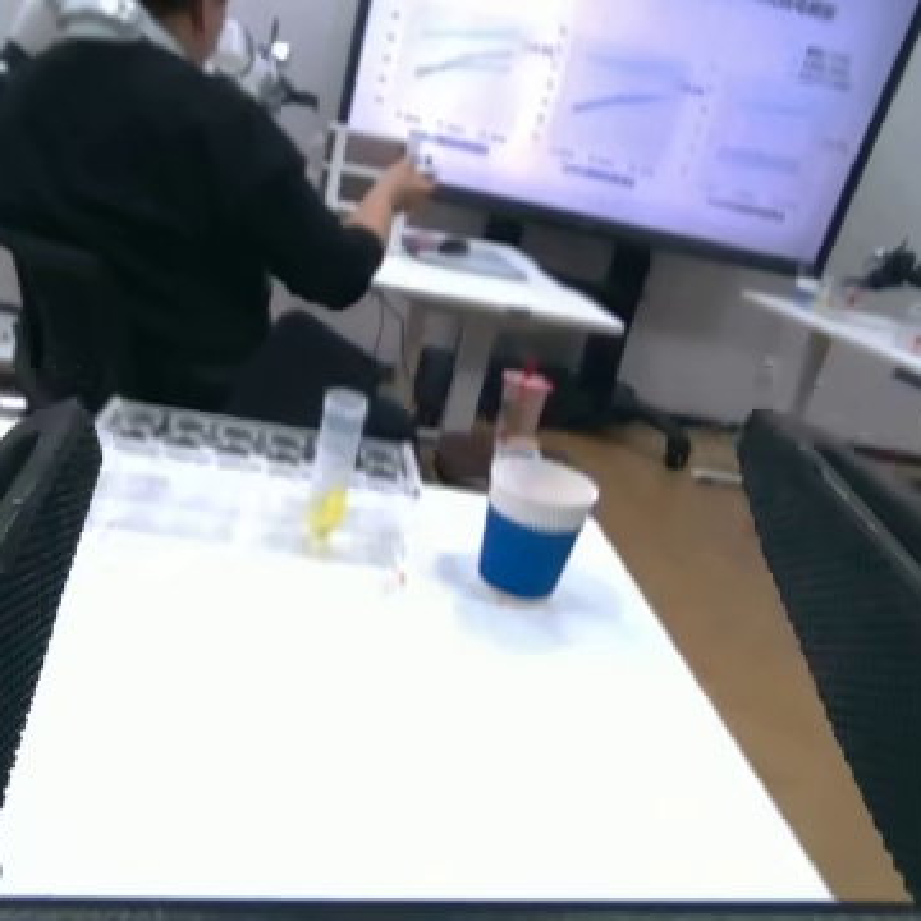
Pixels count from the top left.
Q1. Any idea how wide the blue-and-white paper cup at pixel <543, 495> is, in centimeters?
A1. 6.2 cm

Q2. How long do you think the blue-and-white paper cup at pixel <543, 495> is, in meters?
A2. 0.100 m

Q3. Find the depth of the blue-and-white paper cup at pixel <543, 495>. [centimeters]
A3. 59.9 cm

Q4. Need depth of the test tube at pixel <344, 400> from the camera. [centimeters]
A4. 60.1 cm

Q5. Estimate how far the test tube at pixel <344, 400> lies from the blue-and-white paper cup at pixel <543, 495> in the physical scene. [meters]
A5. 0.159 m

